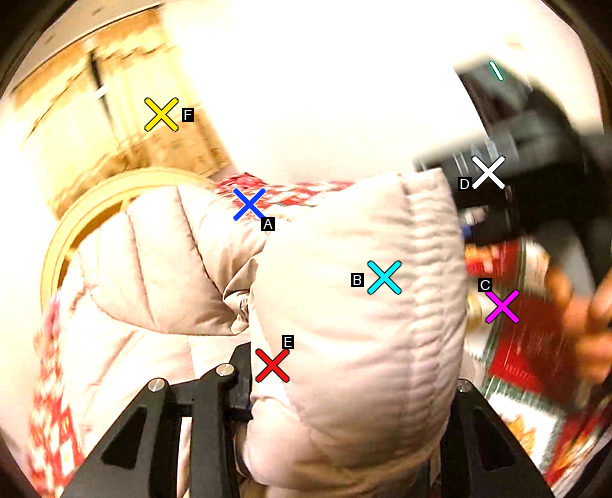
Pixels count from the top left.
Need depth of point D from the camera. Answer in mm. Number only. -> 61
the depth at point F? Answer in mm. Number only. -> 1236
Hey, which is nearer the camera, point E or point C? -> point E
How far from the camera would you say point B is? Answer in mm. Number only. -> 56
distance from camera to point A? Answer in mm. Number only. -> 779
